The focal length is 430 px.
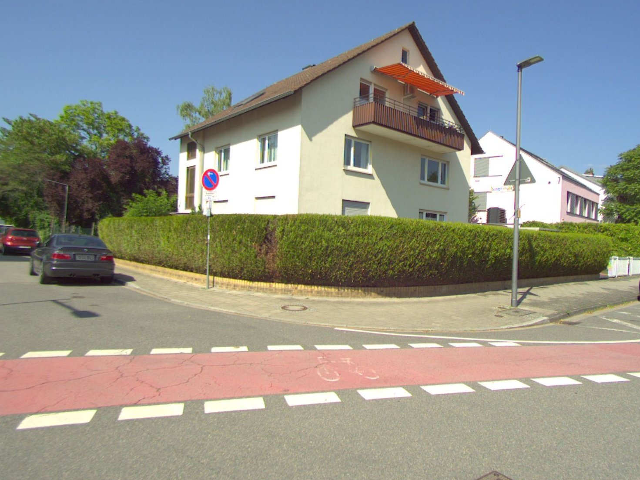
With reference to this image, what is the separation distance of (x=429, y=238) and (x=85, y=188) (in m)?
37.2

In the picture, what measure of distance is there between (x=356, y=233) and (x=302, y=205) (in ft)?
25.5

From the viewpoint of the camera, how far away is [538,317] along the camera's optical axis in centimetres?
906

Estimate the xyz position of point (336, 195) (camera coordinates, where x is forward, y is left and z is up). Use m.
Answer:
(18.67, -0.75, 1.84)

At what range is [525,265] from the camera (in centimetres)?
1401

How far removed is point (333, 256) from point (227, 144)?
1436 centimetres

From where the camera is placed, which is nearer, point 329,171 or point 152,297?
point 152,297

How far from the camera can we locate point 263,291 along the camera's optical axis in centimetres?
1084

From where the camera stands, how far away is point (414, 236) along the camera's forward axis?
1039 centimetres

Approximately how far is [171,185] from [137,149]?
3.95 metres

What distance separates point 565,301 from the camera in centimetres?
1143

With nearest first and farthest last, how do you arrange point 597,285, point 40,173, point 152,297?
1. point 152,297
2. point 597,285
3. point 40,173

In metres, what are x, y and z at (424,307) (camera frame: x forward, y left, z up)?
(9.60, -2.35, -1.46)

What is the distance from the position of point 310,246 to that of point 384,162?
11518 mm

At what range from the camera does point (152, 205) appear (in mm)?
25423

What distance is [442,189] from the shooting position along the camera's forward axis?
23.5m

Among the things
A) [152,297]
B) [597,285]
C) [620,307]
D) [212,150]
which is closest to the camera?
[152,297]

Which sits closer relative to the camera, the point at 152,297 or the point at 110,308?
the point at 110,308

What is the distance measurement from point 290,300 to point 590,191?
37.8m

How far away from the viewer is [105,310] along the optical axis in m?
8.15

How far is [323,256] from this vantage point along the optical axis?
33.2 ft

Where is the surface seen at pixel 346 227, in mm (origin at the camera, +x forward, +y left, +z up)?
(10024, -628, 285)

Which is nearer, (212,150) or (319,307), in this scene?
(319,307)
